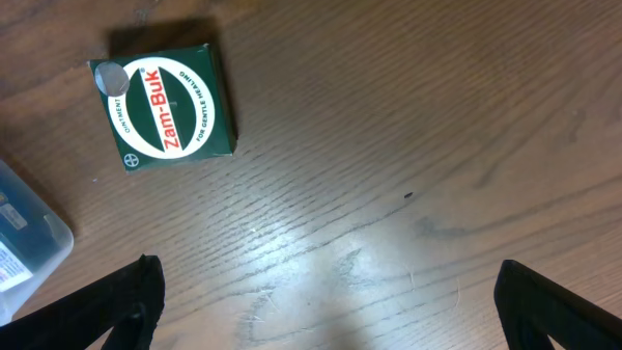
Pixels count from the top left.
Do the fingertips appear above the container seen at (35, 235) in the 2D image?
No.
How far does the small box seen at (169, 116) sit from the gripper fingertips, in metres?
Approximately 0.137 metres.
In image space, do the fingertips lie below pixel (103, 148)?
Yes.
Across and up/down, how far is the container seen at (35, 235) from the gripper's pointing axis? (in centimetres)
Left: 17.9 centimetres / down: 5.4 centimetres.
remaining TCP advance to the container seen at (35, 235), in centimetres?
Approximately 9.3 centimetres.
